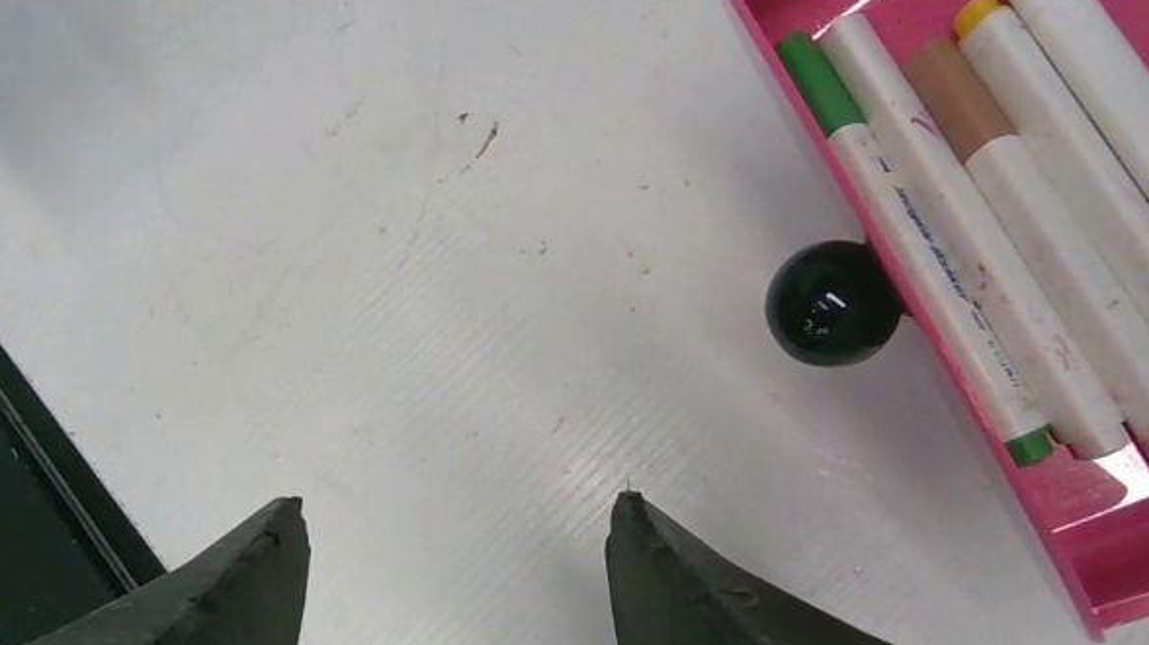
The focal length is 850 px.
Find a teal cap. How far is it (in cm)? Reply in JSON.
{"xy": [839, 110], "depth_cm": 21.1}
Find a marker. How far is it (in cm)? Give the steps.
Location: (1007, 403)
Edges: (786, 37), (1039, 460)
Size in the image = sqrt((1039 - 786)^2 + (460 - 37)^2) = 493 px
Actual size: about 12.1 cm
Depth = focal length * actual size / size in the image = 850 * 12.1 / 493 = 20.9 cm
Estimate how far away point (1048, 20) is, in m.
0.19
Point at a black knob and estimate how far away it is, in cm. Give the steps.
Location: (833, 301)
Edges: (800, 251), (860, 360)
Size in the image = sqrt((860 - 800)^2 + (360 - 251)^2) = 124 px
Actual size: about 2.9 cm
Depth = focal length * actual size / size in the image = 850 * 2.9 / 124 = 19.9 cm
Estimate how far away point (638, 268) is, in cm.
33.5
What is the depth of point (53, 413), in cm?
40.1
